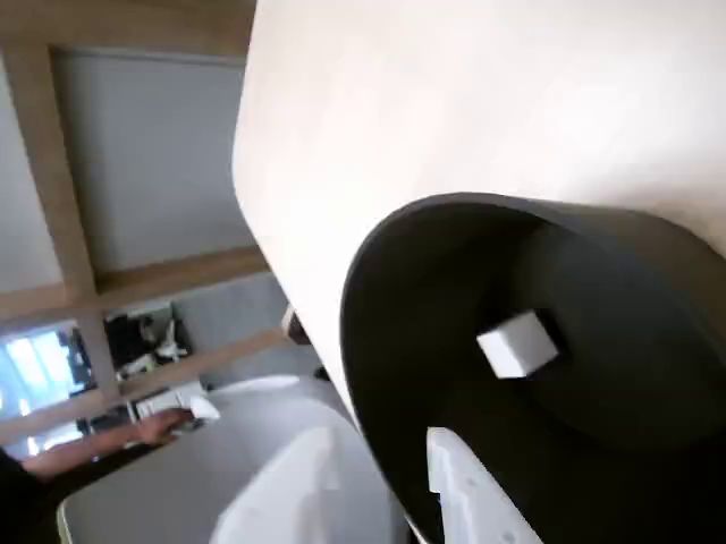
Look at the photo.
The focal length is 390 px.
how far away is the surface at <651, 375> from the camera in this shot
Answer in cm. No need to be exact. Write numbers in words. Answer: sixteen centimetres
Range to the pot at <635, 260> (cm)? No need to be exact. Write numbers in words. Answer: seven centimetres
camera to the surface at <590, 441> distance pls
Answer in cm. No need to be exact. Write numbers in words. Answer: nineteen centimetres
